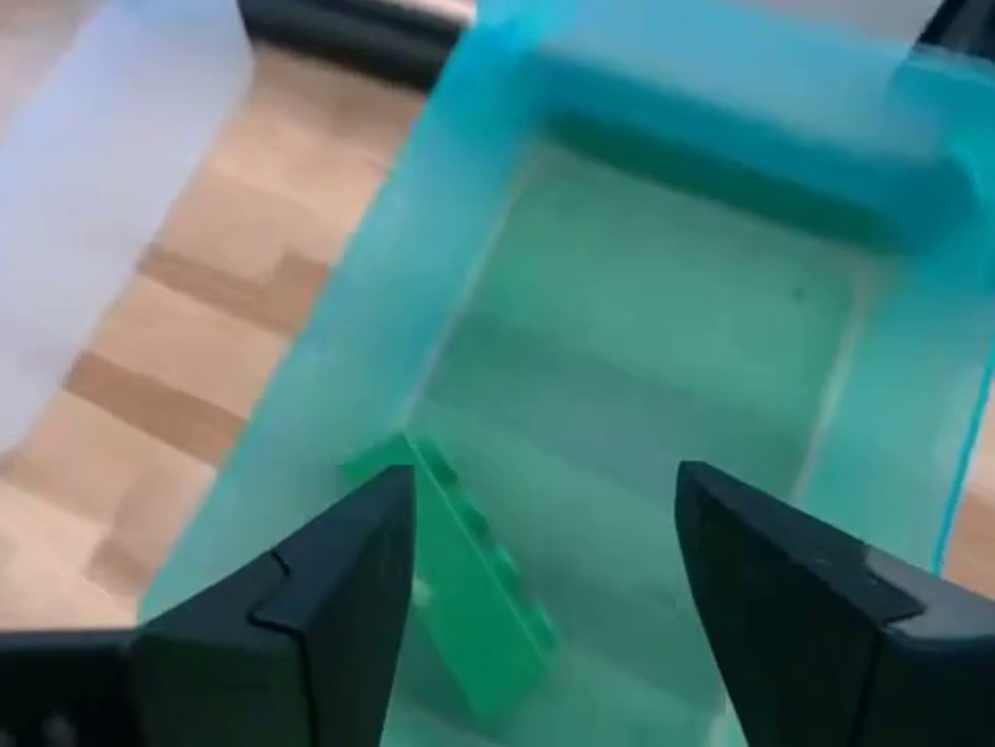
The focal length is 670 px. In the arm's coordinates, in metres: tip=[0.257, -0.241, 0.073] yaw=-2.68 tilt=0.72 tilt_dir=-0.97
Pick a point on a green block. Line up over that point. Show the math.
Green block: pixel (492, 631)
Where the gripper would land: (563, 544)
Offset right in the picture ≈ -0.016 m
Offset up in the picture ≈ -0.022 m
Picture right, in the arm's axes = (cos(yaw), sin(yaw)) = (cos(-2.68), sin(-2.68)) = (-0.895, -0.445)
Picture up, in the arm's axes = (-sin(yaw), cos(yaw)) = (0.445, -0.895)
Move = offset right · picture right + offset up · picture up = -0.016 · (-0.895, -0.445) + (-0.022) · (0.445, -0.895) = (0.005, 0.027) m
Goal = tip + move = (0.257, -0.241) + (0.005, 0.027) = (0.262, -0.214) m
Distance to move = √(0.005² + 0.027²) = 0.027 m
Already lined up (within 0.02 m)? 0.027 ≥ 0.02, so no
